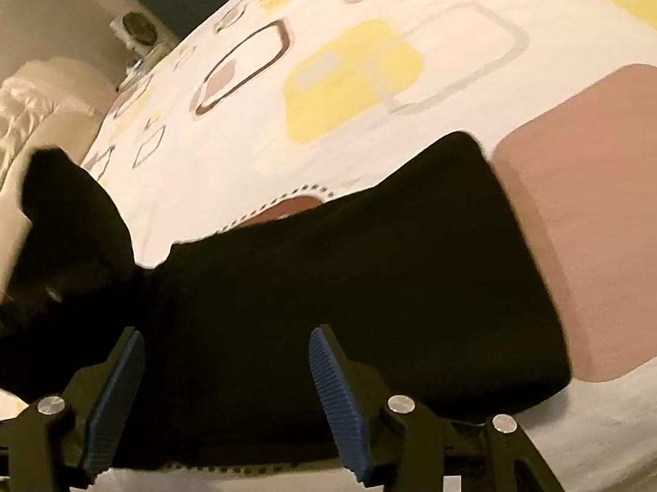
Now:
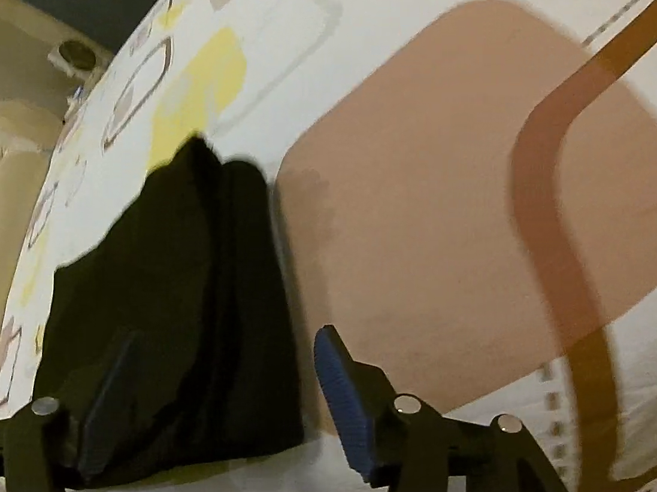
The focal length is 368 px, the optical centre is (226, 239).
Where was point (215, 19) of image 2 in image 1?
[355, 11]
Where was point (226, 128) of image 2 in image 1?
[408, 109]
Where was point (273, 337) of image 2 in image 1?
[532, 300]
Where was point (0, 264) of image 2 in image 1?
hidden
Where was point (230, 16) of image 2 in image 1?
[378, 11]
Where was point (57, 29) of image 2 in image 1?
out of view
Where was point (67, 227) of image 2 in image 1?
[139, 187]
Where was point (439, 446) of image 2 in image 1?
on the gripper
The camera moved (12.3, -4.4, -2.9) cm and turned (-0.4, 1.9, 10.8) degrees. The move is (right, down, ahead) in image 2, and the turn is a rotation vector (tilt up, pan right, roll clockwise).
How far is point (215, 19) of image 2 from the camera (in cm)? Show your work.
Match in image 1: (355, 11)
Lens distortion: too large to triangulate
Depth by eye ≈ 47.5 cm
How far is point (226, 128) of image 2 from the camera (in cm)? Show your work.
Match in image 1: (408, 109)
Lens distortion: too large to triangulate
Depth by eye ≈ 30.6 cm
